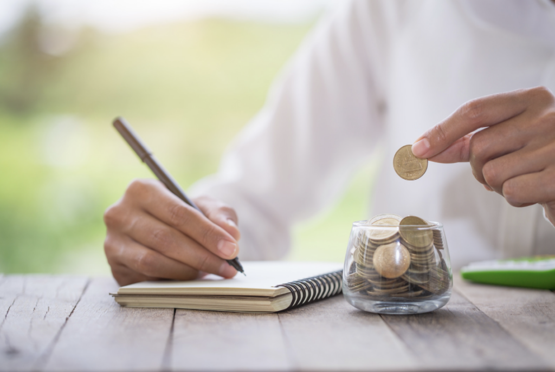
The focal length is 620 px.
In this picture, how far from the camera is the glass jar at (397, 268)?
The camera is 33.4 centimeters from the glass jar at (397, 268).
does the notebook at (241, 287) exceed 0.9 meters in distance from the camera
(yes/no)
No
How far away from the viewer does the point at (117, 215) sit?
44.2 centimeters.
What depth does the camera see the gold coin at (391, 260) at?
33.4 centimeters from the camera.
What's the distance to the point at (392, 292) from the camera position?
Looks like 34.0 centimeters.
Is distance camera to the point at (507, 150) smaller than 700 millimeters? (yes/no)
Yes
